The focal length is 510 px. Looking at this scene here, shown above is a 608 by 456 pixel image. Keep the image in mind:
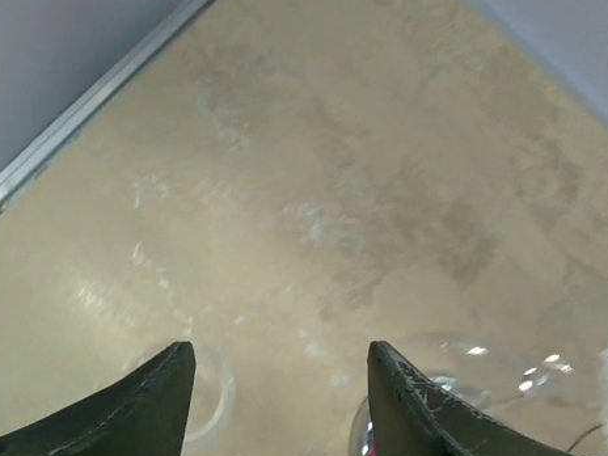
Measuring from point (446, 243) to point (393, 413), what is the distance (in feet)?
1.47

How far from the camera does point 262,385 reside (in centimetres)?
44.8

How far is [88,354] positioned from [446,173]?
1.299 ft

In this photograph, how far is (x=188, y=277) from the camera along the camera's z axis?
1.498ft

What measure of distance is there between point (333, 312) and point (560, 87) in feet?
1.34

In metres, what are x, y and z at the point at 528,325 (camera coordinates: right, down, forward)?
(0.240, 0.104, 0.534)

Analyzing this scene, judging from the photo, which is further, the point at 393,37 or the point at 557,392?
the point at 393,37

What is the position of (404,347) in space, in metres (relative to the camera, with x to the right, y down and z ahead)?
(0.098, 0.118, 0.491)

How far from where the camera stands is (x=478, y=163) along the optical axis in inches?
22.42

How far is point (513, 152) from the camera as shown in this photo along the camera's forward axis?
23.08 inches

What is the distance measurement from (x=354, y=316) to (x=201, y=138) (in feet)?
0.74

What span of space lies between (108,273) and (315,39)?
320mm

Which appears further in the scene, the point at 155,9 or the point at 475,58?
the point at 475,58

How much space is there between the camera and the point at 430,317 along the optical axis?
50.6 cm

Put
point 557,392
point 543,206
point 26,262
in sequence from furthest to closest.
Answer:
point 543,206 → point 557,392 → point 26,262

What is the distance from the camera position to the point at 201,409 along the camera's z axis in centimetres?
43.0

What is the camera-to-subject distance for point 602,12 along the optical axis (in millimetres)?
573

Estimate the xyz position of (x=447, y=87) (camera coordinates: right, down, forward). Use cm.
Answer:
(16.2, -15.8, 58.5)

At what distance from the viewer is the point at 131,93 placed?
0.49 m

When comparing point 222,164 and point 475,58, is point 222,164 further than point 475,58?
No

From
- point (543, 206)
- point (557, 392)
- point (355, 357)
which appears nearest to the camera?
point (355, 357)

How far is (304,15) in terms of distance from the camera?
1.835 ft

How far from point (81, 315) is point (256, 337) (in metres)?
0.15
